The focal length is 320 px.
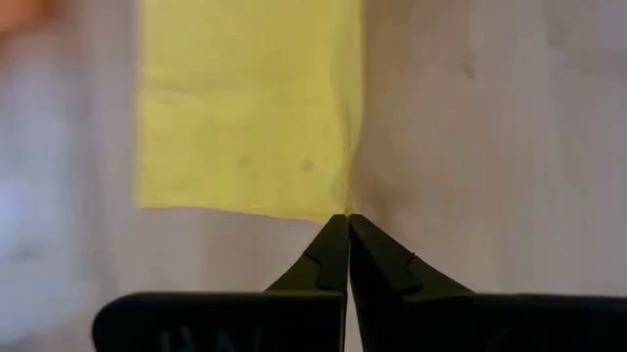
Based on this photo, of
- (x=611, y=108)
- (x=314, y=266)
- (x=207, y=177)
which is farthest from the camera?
(x=207, y=177)

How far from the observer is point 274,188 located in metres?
0.255

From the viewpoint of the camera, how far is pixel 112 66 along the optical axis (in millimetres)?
294

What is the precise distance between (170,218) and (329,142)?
15.7 centimetres

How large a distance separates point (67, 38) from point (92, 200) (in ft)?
0.528

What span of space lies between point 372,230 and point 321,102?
6.76 inches

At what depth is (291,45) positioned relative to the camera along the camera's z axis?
25.0cm

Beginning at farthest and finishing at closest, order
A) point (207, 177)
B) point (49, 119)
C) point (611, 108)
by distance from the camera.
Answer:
point (49, 119) → point (207, 177) → point (611, 108)

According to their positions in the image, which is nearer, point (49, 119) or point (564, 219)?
point (564, 219)

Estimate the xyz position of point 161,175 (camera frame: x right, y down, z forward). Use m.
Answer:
(-0.138, -0.003, 0.281)

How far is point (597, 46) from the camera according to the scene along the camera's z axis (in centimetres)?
20.2

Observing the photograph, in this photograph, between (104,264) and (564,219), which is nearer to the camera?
(564,219)

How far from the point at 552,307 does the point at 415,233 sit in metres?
0.203

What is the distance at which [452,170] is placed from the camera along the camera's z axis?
22.4 centimetres

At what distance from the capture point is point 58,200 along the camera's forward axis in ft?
1.019

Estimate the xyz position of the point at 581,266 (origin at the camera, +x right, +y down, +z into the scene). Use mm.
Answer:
(174, 57, 205)

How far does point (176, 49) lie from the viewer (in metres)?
0.274

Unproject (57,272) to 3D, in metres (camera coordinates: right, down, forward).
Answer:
(-0.257, 0.093, 0.312)

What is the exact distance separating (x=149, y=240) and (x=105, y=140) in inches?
4.10

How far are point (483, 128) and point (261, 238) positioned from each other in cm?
18.6

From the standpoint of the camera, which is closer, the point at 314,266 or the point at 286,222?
the point at 314,266

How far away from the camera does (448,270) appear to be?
0.738 feet

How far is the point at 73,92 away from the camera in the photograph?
11.99 inches
